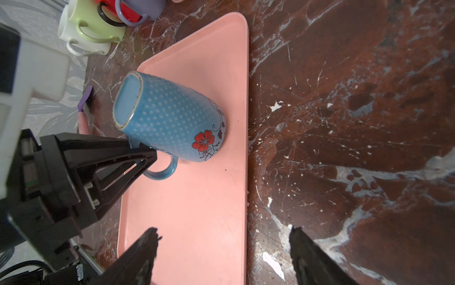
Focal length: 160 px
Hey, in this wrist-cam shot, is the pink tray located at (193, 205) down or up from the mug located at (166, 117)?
down
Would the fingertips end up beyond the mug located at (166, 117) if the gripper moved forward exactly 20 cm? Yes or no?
yes
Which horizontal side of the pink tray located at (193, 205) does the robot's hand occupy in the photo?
right
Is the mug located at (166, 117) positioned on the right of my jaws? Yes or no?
no
